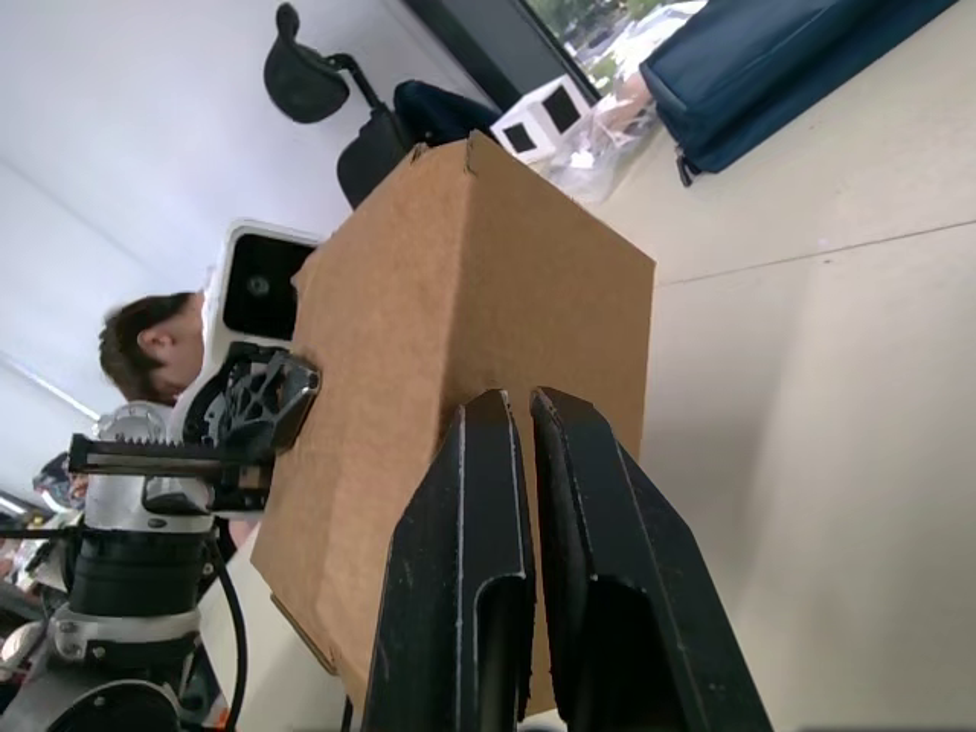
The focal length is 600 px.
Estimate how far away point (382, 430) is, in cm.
11.7
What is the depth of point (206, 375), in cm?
21.8
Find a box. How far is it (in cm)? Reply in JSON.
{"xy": [456, 307], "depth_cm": 10.7}
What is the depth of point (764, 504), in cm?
22.1
